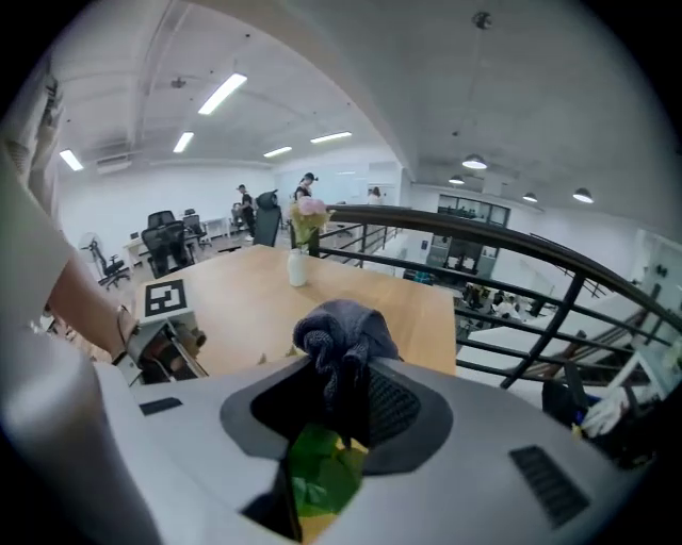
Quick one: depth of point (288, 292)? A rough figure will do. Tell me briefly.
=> 52 centimetres.
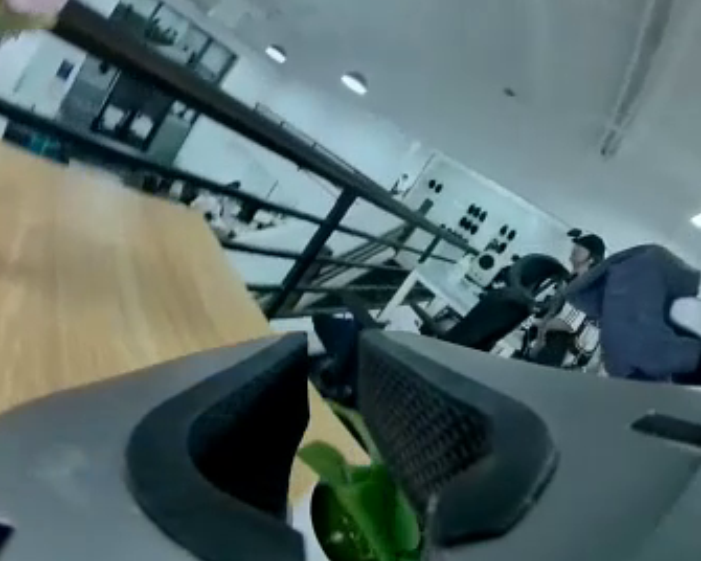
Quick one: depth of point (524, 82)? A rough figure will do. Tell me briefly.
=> 369 centimetres.
